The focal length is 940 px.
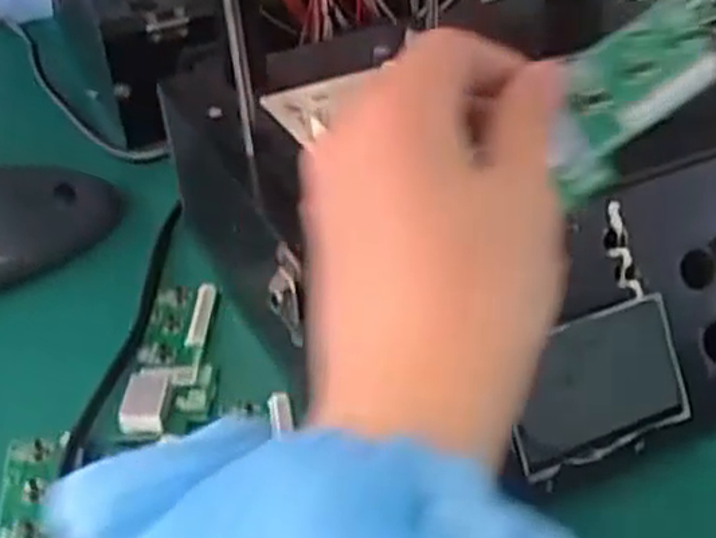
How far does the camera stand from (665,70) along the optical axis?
0.304 metres

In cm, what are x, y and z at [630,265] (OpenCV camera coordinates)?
(10.4, -0.1, 36.0)

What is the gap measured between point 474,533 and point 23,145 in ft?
2.369

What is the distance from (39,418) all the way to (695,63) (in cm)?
29.0

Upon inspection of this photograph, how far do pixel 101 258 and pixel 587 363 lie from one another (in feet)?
0.923

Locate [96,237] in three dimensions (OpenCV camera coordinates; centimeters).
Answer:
(-14.4, -1.7, 51.6)

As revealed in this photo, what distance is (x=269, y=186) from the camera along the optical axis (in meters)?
0.380

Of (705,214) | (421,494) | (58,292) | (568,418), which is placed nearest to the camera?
(421,494)

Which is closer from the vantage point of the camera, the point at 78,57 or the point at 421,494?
the point at 421,494

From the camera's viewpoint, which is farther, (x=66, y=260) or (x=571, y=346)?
(x=66, y=260)

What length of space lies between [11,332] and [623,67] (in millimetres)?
312

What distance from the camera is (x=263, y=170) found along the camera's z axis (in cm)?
38.8

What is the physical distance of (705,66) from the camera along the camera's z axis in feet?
1.007

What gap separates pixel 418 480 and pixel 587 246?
195 mm

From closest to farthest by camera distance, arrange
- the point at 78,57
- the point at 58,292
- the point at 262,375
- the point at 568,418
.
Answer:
1. the point at 568,418
2. the point at 262,375
3. the point at 58,292
4. the point at 78,57

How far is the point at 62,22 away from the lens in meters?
0.726

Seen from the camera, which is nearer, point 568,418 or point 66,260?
point 568,418

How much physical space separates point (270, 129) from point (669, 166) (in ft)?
0.537

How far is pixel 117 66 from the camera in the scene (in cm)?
57.8

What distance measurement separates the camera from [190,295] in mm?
455

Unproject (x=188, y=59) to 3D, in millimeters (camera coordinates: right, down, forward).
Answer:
(-103, -128, 575)

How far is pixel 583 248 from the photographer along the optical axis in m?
0.355

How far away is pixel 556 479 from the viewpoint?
342mm
